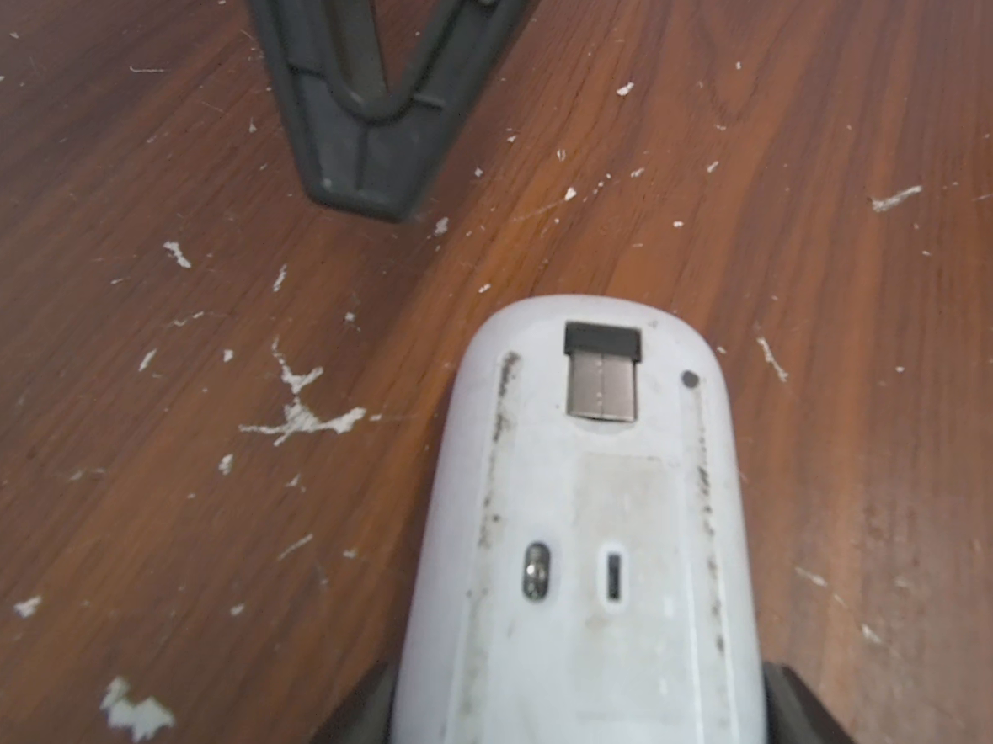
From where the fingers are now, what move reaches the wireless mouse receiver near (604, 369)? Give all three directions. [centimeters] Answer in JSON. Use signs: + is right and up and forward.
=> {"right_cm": 0.6, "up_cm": 3.2, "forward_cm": 3.9}
